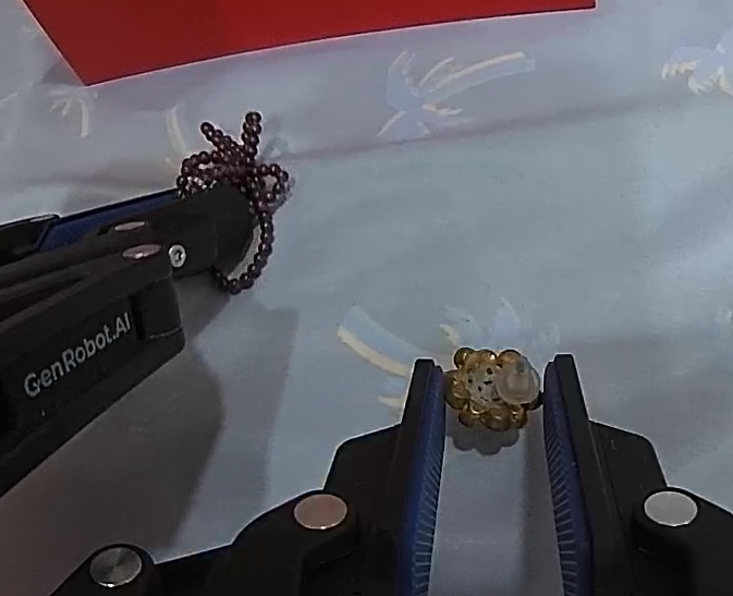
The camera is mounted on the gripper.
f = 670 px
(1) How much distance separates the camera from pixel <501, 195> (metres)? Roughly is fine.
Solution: Its depth is about 0.17 m.
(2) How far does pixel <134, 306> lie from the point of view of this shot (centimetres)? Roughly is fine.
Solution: The camera is 11 cm from pixel <134, 306>.
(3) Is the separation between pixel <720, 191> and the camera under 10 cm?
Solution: No.
